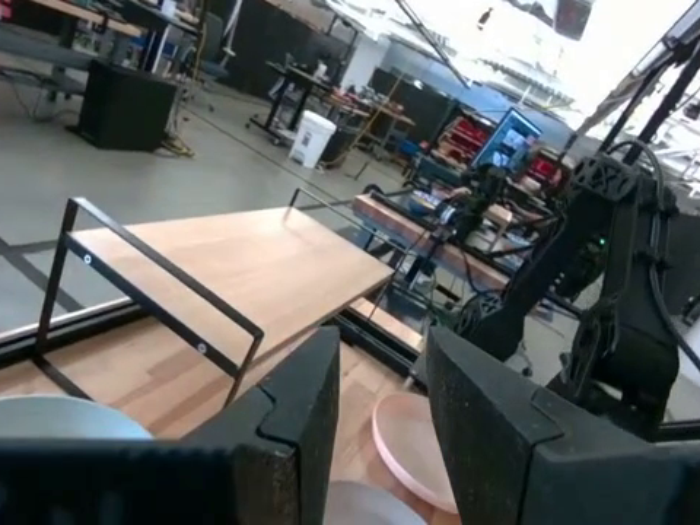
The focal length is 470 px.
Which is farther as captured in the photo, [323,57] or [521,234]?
[323,57]

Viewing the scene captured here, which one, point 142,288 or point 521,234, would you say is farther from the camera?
point 521,234

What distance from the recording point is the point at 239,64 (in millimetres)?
5226

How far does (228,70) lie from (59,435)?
549.8 cm

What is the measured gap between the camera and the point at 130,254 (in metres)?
0.415

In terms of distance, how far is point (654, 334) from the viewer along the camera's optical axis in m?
0.407

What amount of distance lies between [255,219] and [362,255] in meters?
0.172

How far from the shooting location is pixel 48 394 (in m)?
0.425

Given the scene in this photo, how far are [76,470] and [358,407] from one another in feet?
2.037

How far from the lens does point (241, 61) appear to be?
521.7 cm

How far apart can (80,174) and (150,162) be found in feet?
2.610

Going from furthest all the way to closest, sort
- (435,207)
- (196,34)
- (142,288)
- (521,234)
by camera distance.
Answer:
(196,34) > (521,234) > (435,207) > (142,288)

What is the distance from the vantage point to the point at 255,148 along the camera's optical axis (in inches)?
205.20

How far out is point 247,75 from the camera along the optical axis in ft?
17.217

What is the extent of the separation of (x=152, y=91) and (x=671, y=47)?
10.626ft

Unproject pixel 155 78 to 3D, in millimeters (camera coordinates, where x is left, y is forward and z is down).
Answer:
(1439, 3466, -1363)

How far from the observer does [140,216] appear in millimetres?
2774

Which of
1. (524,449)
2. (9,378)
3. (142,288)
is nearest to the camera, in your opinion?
(524,449)

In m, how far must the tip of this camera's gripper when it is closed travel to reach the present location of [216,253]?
0.416

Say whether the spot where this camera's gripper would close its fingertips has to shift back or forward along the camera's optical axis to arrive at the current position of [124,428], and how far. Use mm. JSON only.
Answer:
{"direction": "forward", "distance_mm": 294}

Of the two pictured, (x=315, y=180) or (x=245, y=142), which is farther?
(x=245, y=142)

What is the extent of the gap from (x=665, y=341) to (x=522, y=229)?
1834 millimetres

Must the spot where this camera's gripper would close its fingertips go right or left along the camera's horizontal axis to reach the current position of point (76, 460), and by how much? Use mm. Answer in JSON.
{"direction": "left", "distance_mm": 29}

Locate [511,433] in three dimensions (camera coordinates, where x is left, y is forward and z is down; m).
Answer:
(-0.022, 0.064, 0.023)

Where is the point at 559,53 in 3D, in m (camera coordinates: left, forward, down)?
(-2.020, 4.563, -2.022)

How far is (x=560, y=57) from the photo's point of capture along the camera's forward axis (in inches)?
179.83

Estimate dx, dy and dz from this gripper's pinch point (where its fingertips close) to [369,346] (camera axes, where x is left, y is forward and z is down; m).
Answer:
(-0.023, 0.664, 0.117)
